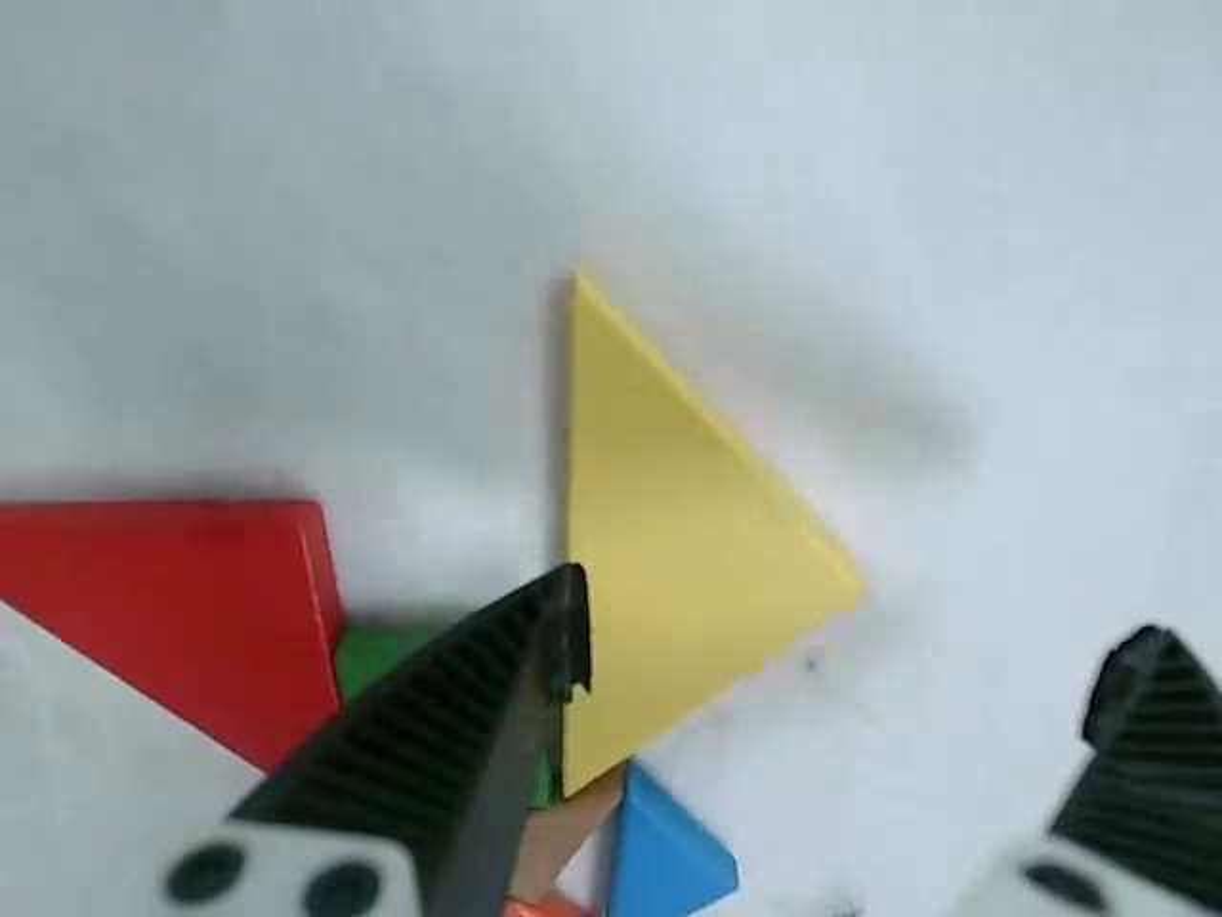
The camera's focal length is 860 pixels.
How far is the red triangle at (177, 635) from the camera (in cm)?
15.5
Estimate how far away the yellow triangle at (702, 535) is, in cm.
15.1
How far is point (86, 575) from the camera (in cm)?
15.2
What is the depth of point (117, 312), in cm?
14.0
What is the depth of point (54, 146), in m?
0.130
